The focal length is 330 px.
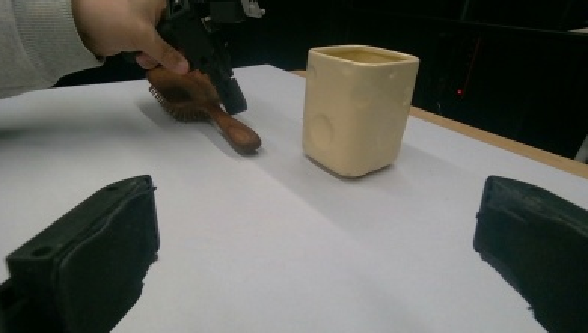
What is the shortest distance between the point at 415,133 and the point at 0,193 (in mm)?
439

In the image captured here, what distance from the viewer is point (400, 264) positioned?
22.3 cm

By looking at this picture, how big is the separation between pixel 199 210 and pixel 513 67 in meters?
1.738

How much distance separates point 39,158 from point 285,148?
0.251 meters

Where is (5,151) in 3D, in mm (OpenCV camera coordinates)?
(-299, -16, 331)

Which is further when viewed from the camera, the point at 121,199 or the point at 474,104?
the point at 474,104

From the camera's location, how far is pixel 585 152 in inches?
52.52

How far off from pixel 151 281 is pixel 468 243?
222 mm

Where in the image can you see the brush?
(217, 122)

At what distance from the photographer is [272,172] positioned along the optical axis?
0.322m

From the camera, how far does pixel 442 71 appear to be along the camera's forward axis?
1.815 m

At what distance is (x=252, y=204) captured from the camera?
0.275 metres

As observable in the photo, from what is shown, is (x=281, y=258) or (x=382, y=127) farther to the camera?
(x=382, y=127)

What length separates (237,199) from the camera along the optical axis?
0.916ft

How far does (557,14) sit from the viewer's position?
4.620 ft

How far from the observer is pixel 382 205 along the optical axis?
0.927ft

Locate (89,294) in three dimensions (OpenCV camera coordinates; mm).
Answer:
(-39, 25, 62)

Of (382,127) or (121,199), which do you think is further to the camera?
(382,127)
